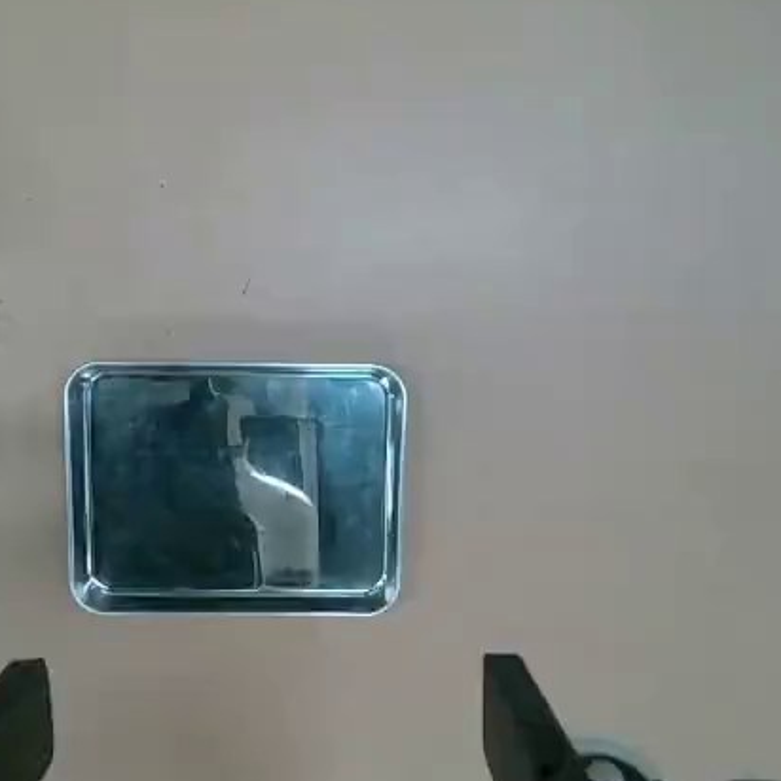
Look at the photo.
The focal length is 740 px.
How far past the fingertips, in the pointing direction, is the tray at (236,490) in millimetres? Roughly is fine. Just the number.

429

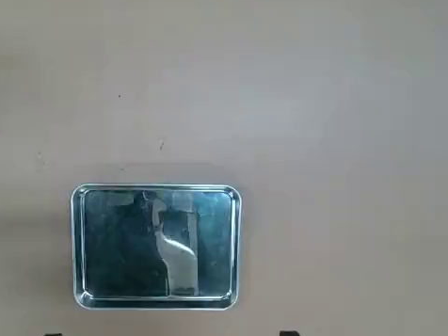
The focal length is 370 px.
How far past the fingertips, in the pointing direction, is the tray at (156,245) in millimetres? Roughly is fine. Just the number.

429

